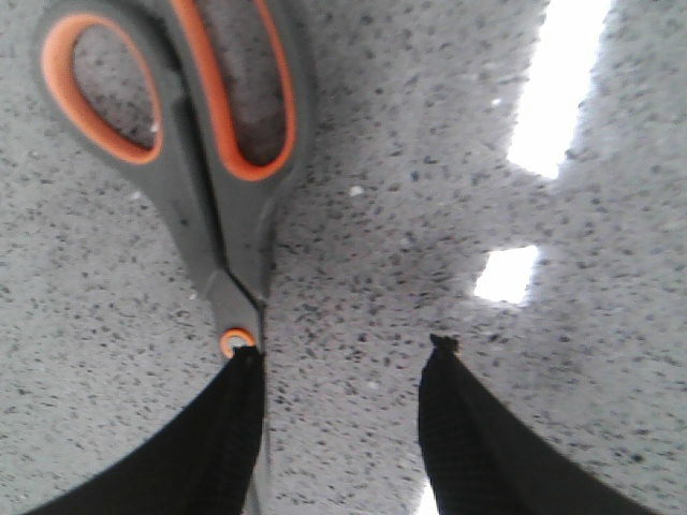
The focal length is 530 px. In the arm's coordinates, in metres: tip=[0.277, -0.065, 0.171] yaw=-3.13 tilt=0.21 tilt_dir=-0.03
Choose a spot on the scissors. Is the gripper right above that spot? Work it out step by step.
Scissors: at (216, 199)
Going straight down, the gripper lands at: (375, 287)
Gap right in the picture ≈ -0.049 m
Gap up in the picture ≈ 0.027 m
Picture right, in the arm's axes = (cos(yaw), sin(yaw)) = (cos(-3.13), sin(-3.13)) = (-1.000, -0.012)
Picture up, in the arm's axes = (-sin(yaw), cos(yaw)) = (0.012, -1.000)
Move = gap right × picture right + gap up × picture up = -0.049 × (-1.000, -0.012) + 0.027 × (0.012, -1.000) = (0.049, -0.026) m
New position = tip + move = (0.277, -0.065) + (0.049, -0.026) = (0.326, -0.091) m
Length of the move = √(0.049² + (-0.026)²) = 0.055 m
Lined up (within 0.02 m)? 0.055 ≥ 0.02, so no
